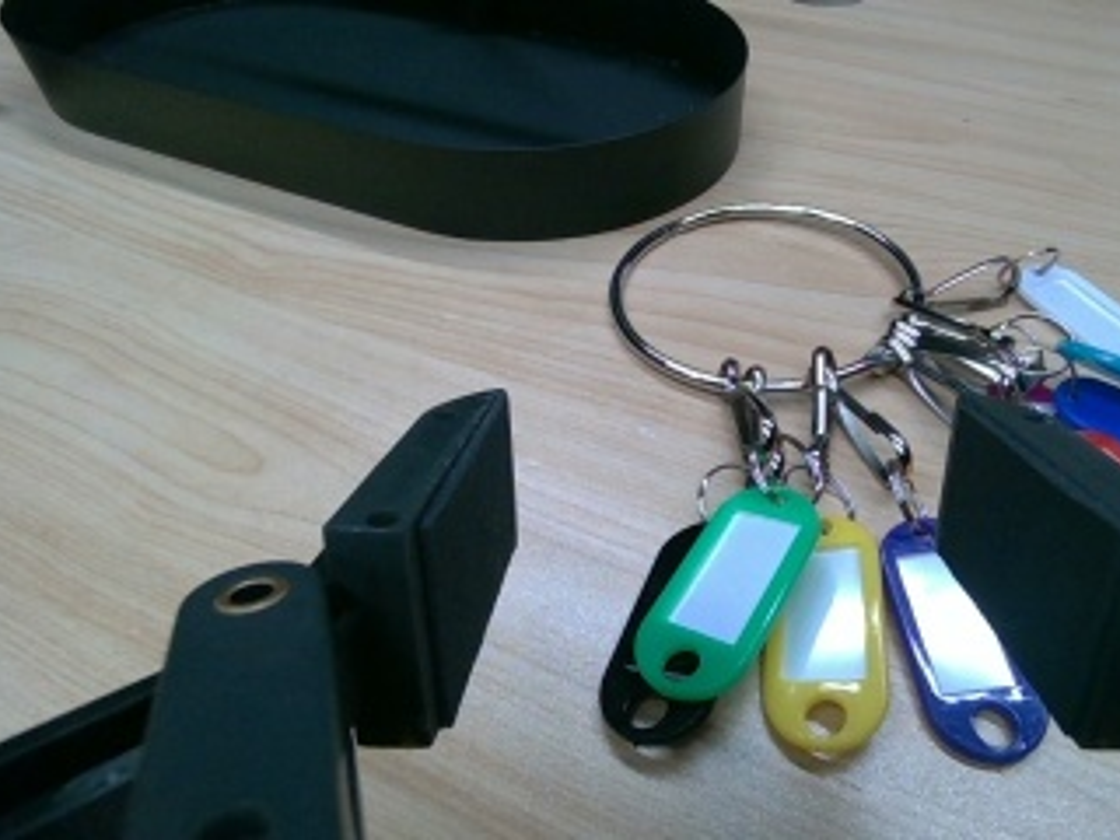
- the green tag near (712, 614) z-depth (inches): 5.3
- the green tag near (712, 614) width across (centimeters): 2.0
